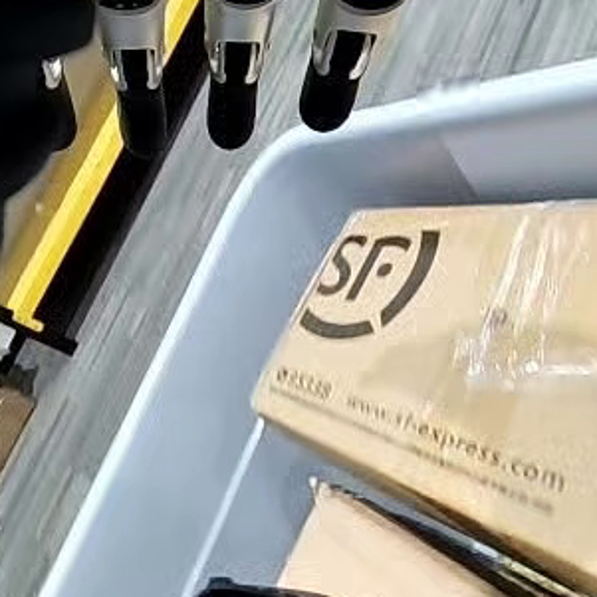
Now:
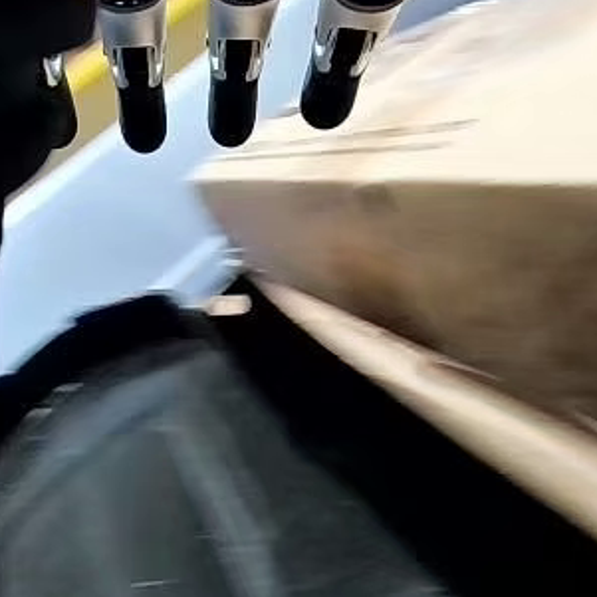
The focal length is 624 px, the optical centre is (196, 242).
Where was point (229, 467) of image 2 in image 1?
out of view
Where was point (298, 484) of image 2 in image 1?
out of view
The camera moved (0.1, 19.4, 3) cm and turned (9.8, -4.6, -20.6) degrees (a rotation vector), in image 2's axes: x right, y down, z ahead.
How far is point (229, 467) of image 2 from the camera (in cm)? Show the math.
Match in image 1: out of view, so can't triangulate
Depth by eye ≈ 19.0 cm
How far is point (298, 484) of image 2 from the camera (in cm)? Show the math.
Match in image 1: out of view, so can't triangulate
Depth by eye ≈ 17.2 cm
